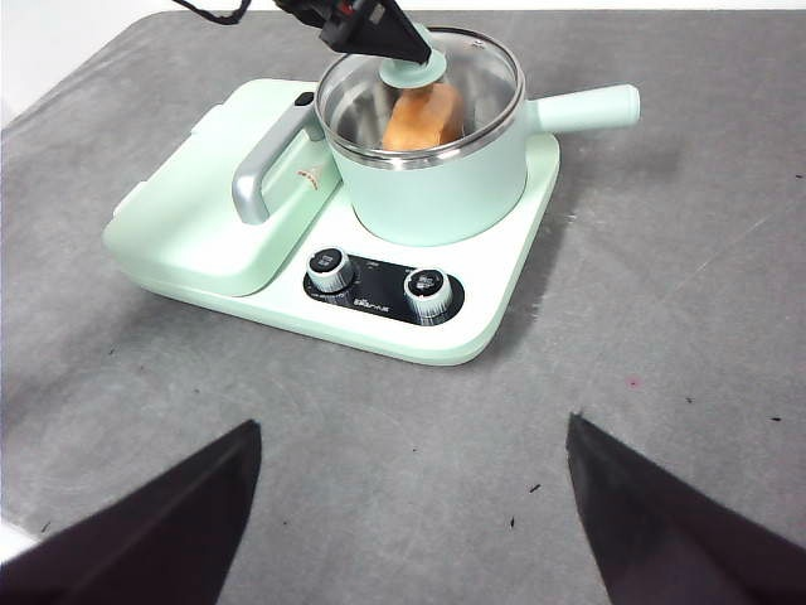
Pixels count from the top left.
In the gripper's own frame, what is the left/right and up/down move toward the orange-brown potato @ (422,120) in cm? Count right and down as positive.

[0.7, -4.4]

Compute the depth of the orange-brown potato @ (422,120) in camera coordinates. I need it in cm.

42.0

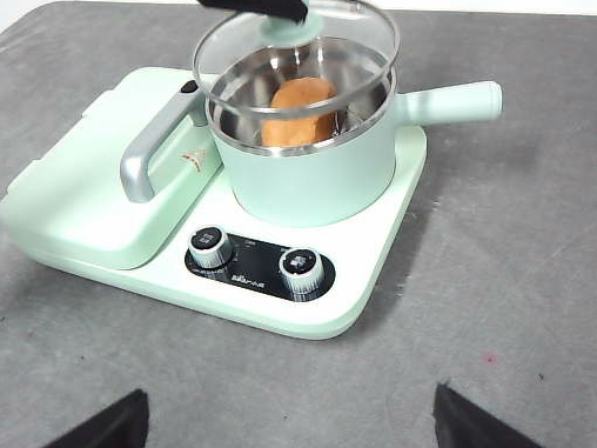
Compute the depth of the dials @ (259,260) in camera coordinates. I need it in cm.

43.7

